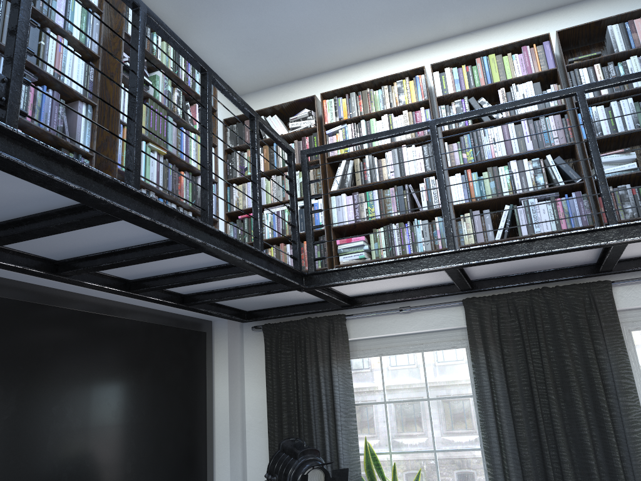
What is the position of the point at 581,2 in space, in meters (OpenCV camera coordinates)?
(1.99, -1.64, 4.24)

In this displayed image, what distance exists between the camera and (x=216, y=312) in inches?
157

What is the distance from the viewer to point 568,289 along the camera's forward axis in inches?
142

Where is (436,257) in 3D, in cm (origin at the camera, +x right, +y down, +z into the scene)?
(66, 22, 315)

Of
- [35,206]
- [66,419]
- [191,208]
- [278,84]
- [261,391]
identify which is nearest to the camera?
[35,206]

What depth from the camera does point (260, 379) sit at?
4317 mm

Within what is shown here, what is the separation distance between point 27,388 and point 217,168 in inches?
73.4

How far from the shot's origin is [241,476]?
4075 mm

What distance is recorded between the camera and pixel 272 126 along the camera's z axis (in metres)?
4.61

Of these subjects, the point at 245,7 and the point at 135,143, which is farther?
the point at 245,7

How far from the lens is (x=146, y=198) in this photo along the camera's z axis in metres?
2.02

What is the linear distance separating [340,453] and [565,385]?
61.8 inches

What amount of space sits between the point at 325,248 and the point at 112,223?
2.09m

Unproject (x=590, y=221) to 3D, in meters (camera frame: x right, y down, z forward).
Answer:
(1.72, 0.02, 3.53)

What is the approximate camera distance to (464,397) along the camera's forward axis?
3875 mm

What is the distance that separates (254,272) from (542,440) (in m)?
2.09

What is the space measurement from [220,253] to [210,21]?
7.75 feet

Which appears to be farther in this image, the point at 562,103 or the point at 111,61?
the point at 562,103

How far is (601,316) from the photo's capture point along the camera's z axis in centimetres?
350

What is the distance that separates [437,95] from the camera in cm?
415

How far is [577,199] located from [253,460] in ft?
9.72

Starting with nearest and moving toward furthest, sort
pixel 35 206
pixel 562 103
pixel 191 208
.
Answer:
pixel 35 206 → pixel 191 208 → pixel 562 103
